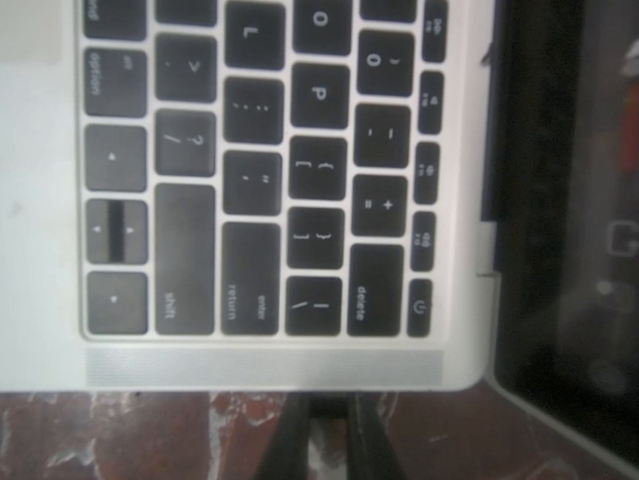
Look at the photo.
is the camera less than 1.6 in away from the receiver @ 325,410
No

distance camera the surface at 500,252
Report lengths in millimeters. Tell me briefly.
In camera coordinates, the surface at 500,252 has a depth of 84 mm.

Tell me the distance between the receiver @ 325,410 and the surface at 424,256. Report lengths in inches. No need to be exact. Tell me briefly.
The surface at 424,256 lies at a distance from the receiver @ 325,410 of about 2 in.

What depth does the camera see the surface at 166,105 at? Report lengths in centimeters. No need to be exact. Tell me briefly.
Relative to the camera, the surface at 166,105 sits at a depth of 8 cm.

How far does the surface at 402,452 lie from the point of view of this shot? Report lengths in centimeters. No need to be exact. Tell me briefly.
The estimated depth of the surface at 402,452 from the camera is 10 cm.

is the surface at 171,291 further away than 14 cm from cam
No

